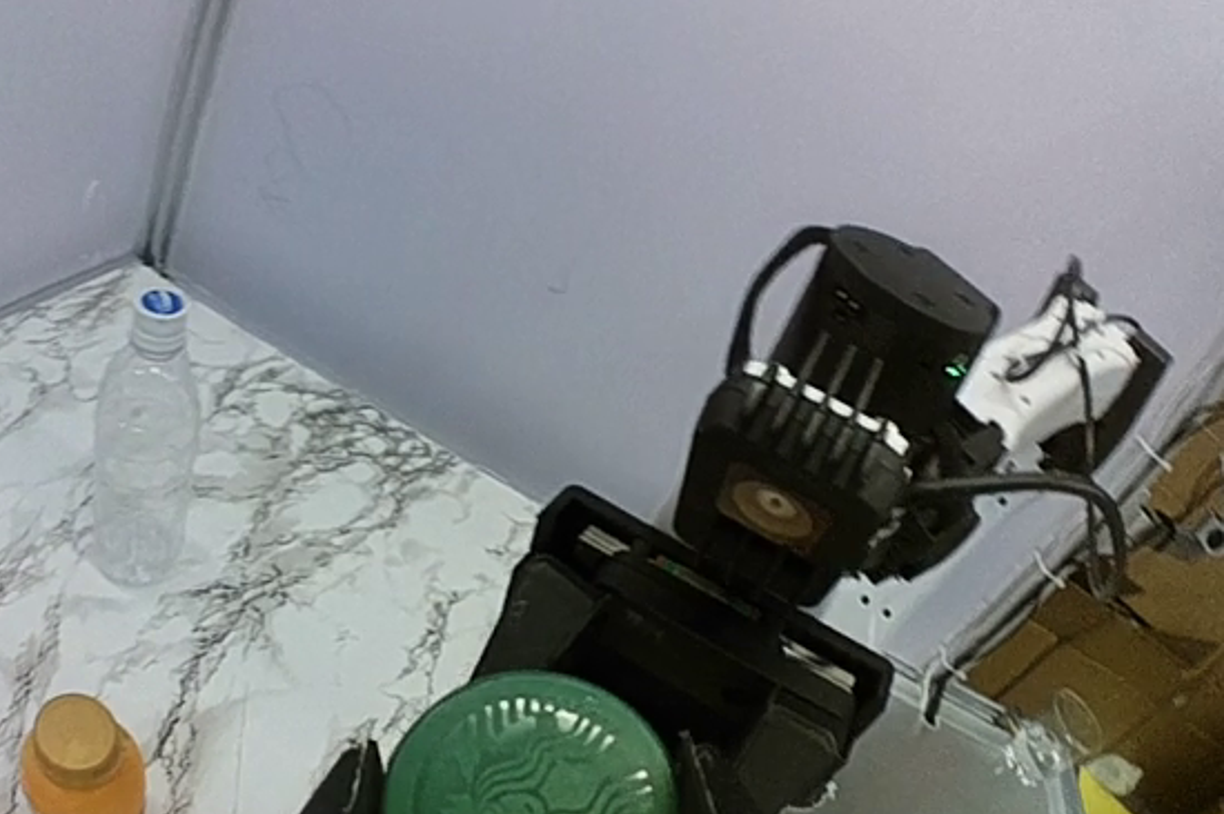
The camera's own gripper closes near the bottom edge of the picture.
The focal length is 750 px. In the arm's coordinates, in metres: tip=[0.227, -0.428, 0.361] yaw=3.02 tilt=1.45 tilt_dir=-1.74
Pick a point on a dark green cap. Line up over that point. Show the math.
Dark green cap: pixel (532, 801)
Spot straight below the gripper: (532, 786)
Offset right in the image ~ -0.004 m
Offset up in the image ~ -0.007 m
Image right, in the arm's axes = (cos(yaw), sin(yaw)) = (cos(3.02), sin(3.02)) = (-0.993, 0.121)
Image up, in the arm's axes = (-sin(yaw), cos(yaw)) = (-0.121, -0.993)
Move = offset right * image right + offset up * image up = -0.004 * (-0.993, 0.121) + (-0.007) * (-0.121, -0.993) = (0.005, 0.006) m
Target = tip + move = (0.227, -0.428) + (0.005, 0.006) = (0.232, -0.422) m
Length of the move = sqrt(0.005**2 + 0.006**2) = 0.008 m
Lined up before moving (within 0.02 m)? 0.008 < 0.02, so yes
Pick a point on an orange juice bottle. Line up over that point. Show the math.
Orange juice bottle: pixel (81, 801)
Spot straight below the gripper: (532, 786)
Offset right in the image ~ -0.103 m
Offset up in the image ~ 0.073 m
Image right, in the arm's axes = (cos(yaw), sin(yaw)) = (cos(3.02), sin(3.02)) = (-0.993, 0.121)
Image up, in the arm's axes = (-sin(yaw), cos(yaw)) = (-0.121, -0.993)
Move = offset right * image right + offset up * image up = -0.103 * (-0.993, 0.121) + 0.073 * (-0.121, -0.993) = (0.093, -0.085) m
Target = tip + move = (0.227, -0.428) + (0.093, -0.085) = (0.320, -0.513) m
Length of the move = sqrt(0.093**2 + (-0.085)**2) = 0.126 m
Lined up before moving (within 0.02 m)? 0.126 >= 0.02, so no
